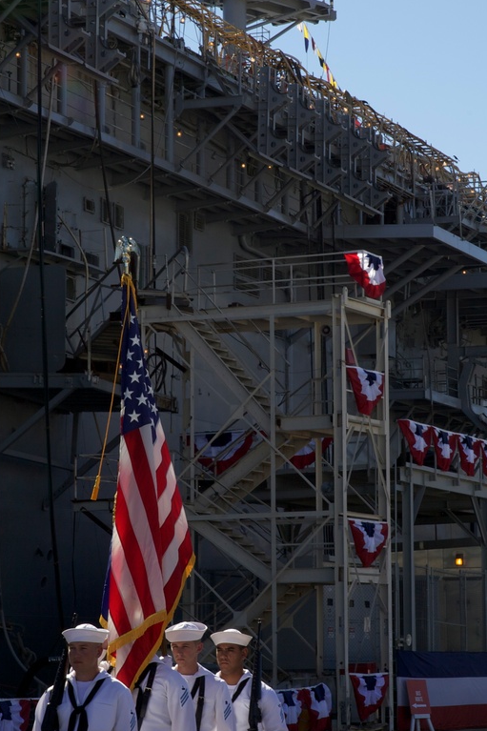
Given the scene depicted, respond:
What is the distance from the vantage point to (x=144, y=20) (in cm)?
3503

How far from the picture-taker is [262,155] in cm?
3801

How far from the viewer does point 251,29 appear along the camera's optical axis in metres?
53.3

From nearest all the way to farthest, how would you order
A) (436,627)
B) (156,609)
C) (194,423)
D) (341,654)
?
1. (156,609)
2. (341,654)
3. (194,423)
4. (436,627)

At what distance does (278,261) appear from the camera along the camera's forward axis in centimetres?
3737

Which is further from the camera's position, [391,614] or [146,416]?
[391,614]

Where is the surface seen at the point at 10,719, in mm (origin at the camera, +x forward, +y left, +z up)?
(23064, 3287, -4998)

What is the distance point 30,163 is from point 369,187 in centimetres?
1205

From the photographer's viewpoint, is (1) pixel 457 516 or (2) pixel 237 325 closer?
(2) pixel 237 325

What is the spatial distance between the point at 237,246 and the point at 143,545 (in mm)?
30084

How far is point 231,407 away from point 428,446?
6513 mm

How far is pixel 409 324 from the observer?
49401 mm

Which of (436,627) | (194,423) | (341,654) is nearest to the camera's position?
(341,654)

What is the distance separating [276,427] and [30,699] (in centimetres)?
815

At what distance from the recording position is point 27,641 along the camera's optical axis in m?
31.8

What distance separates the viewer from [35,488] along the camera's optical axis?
33.0m

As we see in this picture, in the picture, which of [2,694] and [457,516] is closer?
[2,694]

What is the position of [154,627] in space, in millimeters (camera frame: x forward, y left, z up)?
(12111, 659, -1948)

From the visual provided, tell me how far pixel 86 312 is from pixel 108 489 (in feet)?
12.2

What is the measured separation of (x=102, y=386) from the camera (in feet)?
103

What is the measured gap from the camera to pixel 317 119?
40323mm

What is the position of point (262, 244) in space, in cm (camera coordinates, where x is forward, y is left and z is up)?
(4376, -51, 327)

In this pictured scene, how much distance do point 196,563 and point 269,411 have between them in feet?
23.2
